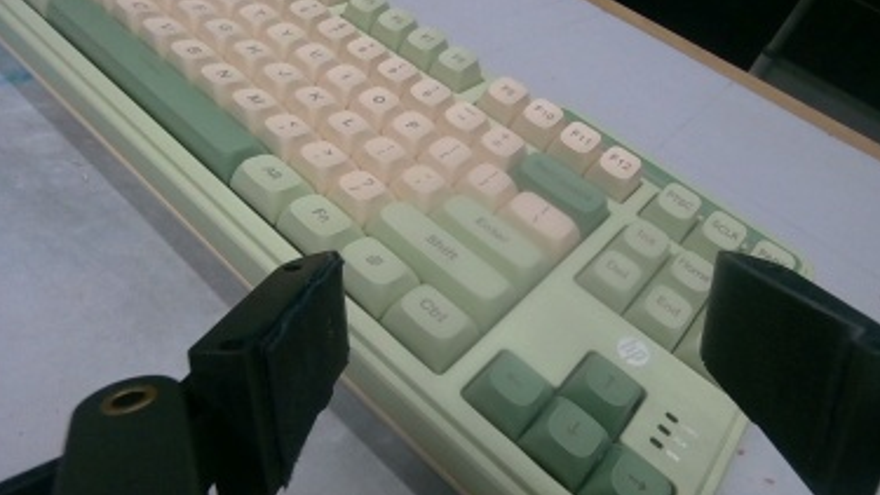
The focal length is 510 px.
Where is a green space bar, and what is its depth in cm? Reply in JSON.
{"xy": [207, 132], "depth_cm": 16.7}
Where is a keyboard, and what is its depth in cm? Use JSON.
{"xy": [315, 125], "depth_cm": 18.7}
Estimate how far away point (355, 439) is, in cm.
14.2
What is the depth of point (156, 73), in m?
0.18
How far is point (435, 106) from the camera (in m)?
0.20
